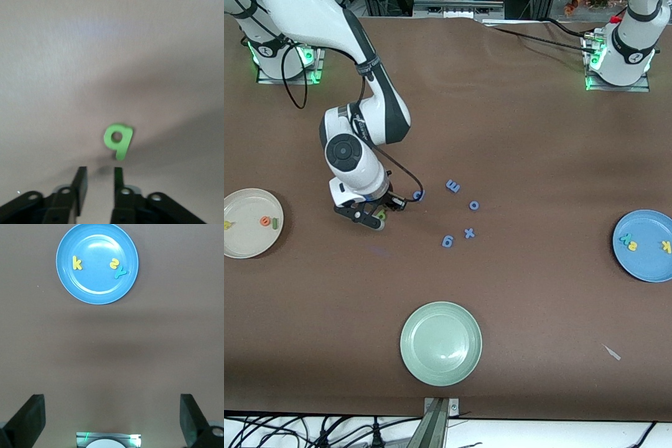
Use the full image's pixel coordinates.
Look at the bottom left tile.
Robot: what's my move to the blue plate at (69, 281) in my own frame, on all axes in cm? Answer in JSON. Count right and up and forward as positive.
Answer: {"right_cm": -13.5, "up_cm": 10.4, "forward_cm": 41.4}
